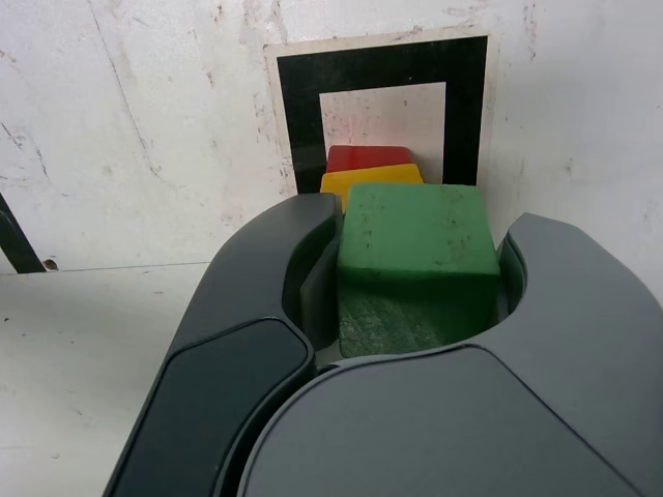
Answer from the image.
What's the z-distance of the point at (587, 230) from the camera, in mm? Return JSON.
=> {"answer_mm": 232}
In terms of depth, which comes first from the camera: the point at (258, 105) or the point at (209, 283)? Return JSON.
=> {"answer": "point at (209, 283)"}
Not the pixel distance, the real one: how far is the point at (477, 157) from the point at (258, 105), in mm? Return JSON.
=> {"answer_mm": 116}
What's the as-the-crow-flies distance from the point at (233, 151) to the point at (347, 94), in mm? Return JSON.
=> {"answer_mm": 67}
